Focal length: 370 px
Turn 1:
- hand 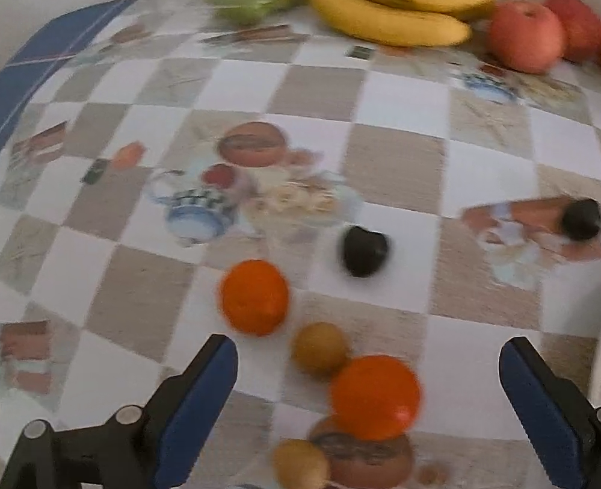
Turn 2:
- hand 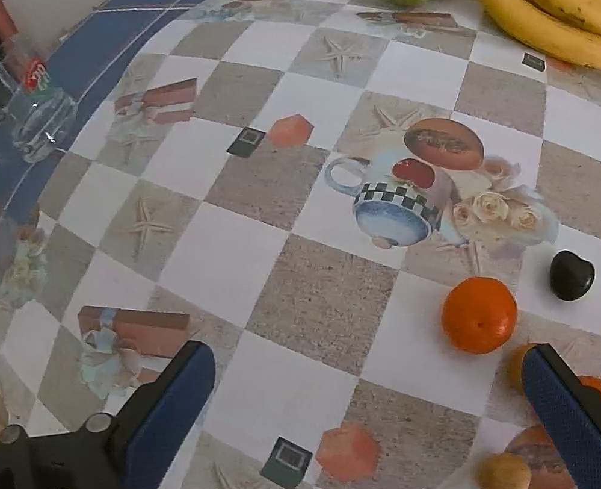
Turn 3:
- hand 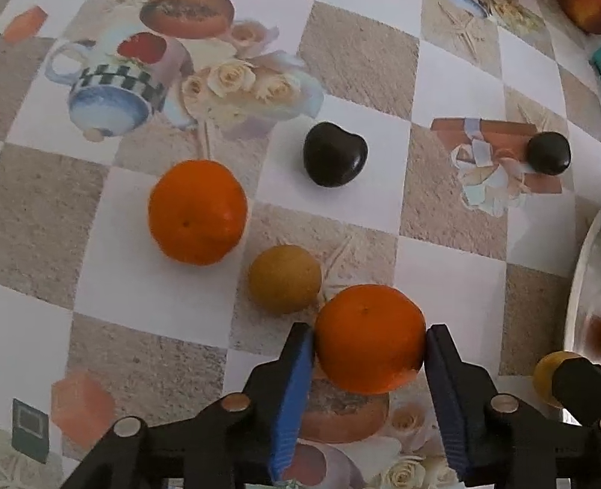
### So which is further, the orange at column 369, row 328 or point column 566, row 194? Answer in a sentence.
Of the orange at column 369, row 328 and point column 566, row 194, the one sitting further away is point column 566, row 194.

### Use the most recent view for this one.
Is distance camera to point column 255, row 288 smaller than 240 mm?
Yes

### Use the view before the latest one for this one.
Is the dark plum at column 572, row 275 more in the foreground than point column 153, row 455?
No

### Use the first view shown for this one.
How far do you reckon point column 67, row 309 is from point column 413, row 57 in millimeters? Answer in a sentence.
The distance from point column 67, row 309 to point column 413, row 57 is 334 mm.

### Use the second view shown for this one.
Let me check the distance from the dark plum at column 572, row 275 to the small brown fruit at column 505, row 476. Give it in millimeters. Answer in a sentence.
The straight-line distance between the dark plum at column 572, row 275 and the small brown fruit at column 505, row 476 is 108 mm.

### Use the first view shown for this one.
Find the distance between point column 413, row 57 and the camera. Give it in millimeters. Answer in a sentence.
The z-distance from the camera to point column 413, row 57 is 282 mm.

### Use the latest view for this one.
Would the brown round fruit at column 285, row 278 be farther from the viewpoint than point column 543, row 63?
No

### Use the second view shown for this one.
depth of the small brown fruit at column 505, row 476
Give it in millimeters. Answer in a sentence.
Looking through the camera, the small brown fruit at column 505, row 476 is about 125 mm away.

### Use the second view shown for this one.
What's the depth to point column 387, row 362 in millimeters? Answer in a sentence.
The distance from the camera to point column 387, row 362 is 176 mm.

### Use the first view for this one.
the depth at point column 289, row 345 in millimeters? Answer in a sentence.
Point column 289, row 345 has a depth from the camera of 186 mm.

